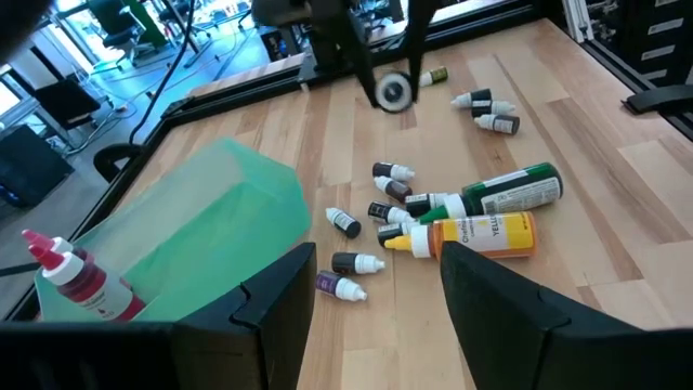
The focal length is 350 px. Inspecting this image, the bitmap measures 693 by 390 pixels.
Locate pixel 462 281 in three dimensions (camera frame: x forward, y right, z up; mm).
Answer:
(89, 29, -21)

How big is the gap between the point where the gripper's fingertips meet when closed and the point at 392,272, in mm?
209

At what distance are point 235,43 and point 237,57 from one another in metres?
0.485

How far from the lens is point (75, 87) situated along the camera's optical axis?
3186 millimetres

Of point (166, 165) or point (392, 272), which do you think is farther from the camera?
point (166, 165)

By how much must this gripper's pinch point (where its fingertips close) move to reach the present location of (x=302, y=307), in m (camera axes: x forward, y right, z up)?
(-0.022, -0.022, -0.008)

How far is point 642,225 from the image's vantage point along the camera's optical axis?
0.881 feet

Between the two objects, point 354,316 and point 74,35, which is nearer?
point 354,316

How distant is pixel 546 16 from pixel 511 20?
2.10 inches

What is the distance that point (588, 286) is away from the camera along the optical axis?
25.0cm

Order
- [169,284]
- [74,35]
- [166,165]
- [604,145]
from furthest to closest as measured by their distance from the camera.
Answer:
[74,35], [166,165], [169,284], [604,145]

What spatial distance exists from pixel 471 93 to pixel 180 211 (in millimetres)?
402

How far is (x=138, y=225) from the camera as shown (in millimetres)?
426

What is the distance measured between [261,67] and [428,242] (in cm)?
65.2

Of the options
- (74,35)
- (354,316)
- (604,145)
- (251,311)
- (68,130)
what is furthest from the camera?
(74,35)

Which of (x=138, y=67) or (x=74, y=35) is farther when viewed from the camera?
(x=138, y=67)

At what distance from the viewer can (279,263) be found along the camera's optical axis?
88 millimetres

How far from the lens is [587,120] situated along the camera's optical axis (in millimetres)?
368

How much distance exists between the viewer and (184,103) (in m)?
0.738

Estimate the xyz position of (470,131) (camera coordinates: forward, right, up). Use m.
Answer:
(0.414, 0.144, 0.079)

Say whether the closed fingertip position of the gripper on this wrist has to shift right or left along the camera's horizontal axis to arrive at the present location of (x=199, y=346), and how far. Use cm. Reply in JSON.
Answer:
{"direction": "left", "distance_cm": 2.7}

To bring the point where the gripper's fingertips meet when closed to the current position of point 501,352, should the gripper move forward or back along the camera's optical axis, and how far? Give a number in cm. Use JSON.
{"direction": "back", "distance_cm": 3.8}

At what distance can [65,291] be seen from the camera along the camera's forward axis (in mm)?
312

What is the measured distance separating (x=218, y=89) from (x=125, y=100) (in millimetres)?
3755

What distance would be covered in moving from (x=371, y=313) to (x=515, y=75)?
378mm

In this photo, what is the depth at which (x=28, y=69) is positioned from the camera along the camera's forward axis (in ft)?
10.498

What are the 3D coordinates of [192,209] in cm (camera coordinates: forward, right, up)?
(46.3, -20.7, -1.5)
